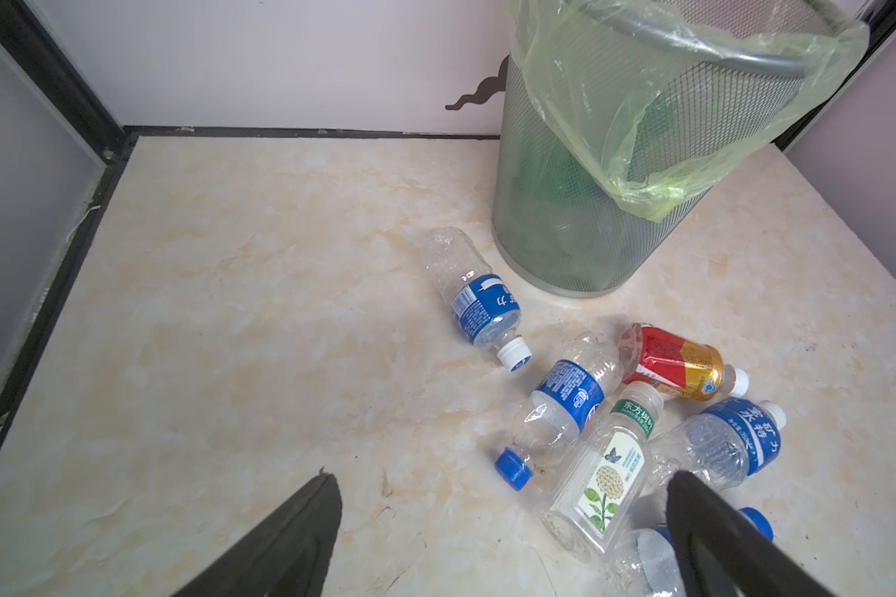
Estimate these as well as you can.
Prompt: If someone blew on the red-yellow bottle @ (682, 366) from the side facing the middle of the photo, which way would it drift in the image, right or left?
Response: right

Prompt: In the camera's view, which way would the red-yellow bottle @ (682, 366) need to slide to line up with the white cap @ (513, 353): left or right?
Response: left

